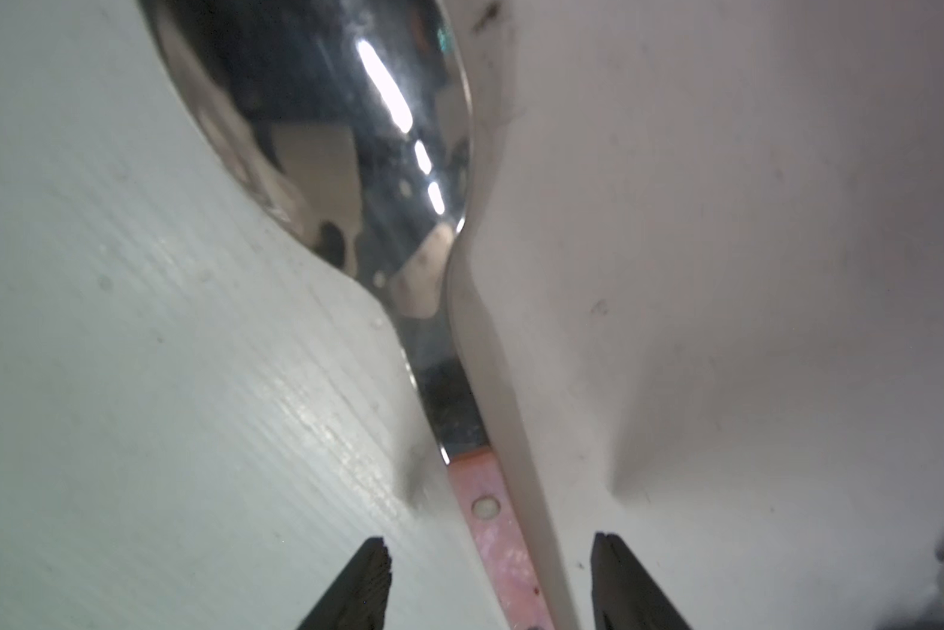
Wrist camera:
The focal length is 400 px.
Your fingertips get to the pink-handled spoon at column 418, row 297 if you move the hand 1 inch to the left, 2 inches up and 0 inches forward.
